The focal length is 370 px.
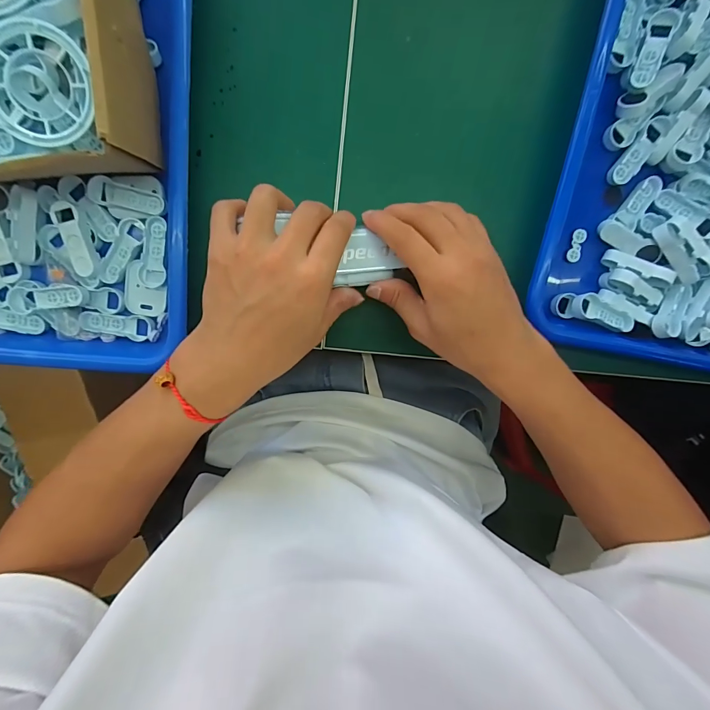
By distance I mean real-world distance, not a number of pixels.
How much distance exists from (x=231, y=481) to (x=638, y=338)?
32.9 centimetres

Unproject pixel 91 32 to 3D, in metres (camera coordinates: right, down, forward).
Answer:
(-0.128, -0.157, 0.182)

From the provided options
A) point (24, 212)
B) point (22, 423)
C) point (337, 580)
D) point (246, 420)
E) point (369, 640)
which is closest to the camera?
point (369, 640)

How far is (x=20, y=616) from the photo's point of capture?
194 millimetres

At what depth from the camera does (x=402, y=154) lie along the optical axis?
11.36 inches

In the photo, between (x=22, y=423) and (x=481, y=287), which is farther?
(x=22, y=423)

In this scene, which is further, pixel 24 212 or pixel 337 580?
pixel 24 212

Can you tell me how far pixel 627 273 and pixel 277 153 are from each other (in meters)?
0.271

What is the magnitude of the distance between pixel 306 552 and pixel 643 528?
0.726 ft

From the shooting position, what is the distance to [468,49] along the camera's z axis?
0.908 ft

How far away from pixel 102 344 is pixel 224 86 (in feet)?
0.685

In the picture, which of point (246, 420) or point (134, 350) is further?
point (246, 420)

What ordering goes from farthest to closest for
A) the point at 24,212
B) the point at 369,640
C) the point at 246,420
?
1. the point at 246,420
2. the point at 24,212
3. the point at 369,640

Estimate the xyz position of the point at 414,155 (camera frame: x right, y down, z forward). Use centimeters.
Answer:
(4.6, -15.5, 29.0)

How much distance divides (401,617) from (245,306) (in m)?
0.193

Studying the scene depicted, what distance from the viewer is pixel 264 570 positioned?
22.1 centimetres

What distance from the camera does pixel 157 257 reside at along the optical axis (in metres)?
0.274

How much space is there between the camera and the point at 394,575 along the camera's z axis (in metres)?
0.231

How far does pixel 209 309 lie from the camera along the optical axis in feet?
0.729

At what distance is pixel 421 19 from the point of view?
0.268 meters

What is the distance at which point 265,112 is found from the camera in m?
0.271

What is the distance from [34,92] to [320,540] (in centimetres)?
30.9

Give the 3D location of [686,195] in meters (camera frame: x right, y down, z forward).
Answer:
(0.246, -0.118, 0.277)
